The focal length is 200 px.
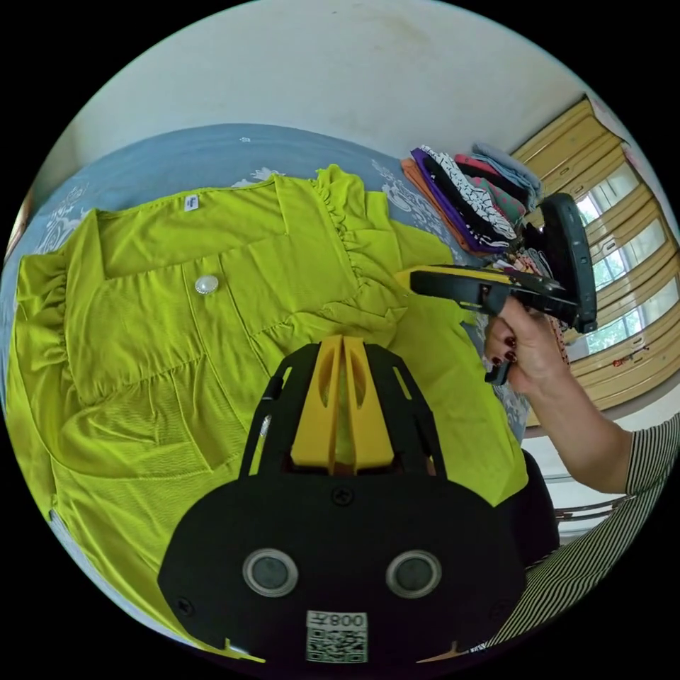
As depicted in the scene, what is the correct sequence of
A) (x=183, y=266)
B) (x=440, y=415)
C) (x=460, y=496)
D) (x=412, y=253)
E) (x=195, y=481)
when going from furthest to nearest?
(x=412, y=253)
(x=440, y=415)
(x=183, y=266)
(x=195, y=481)
(x=460, y=496)

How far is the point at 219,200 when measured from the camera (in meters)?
0.215

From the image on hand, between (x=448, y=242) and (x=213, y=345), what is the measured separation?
2.084 ft

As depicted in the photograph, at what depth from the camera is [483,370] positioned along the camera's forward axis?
0.341 metres

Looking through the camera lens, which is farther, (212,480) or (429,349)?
(429,349)

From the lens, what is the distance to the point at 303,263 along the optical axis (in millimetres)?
244

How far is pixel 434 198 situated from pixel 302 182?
0.516 metres

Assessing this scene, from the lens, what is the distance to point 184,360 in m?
0.156

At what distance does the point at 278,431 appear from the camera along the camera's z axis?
0.225ft

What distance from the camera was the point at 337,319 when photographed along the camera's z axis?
0.790ft

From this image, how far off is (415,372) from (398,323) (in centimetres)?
7.9

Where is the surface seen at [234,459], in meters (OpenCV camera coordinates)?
(-0.103, 0.106, 0.152)

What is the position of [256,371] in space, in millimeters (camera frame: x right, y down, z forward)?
(-88, 25, 186)

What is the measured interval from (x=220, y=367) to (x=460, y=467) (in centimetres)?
38.3

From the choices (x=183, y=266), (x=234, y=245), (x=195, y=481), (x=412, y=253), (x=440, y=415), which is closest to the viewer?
(x=195, y=481)

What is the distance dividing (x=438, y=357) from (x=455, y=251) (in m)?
0.404

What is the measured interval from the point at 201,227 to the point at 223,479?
30.0 cm

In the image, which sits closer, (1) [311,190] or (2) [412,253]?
(1) [311,190]

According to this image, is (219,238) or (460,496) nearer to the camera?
(460,496)

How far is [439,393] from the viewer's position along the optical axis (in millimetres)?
293

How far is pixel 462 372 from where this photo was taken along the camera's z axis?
1.071 feet

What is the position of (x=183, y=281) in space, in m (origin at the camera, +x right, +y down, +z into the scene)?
(-0.178, -0.072, 0.172)

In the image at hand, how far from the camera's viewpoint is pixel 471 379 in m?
0.332
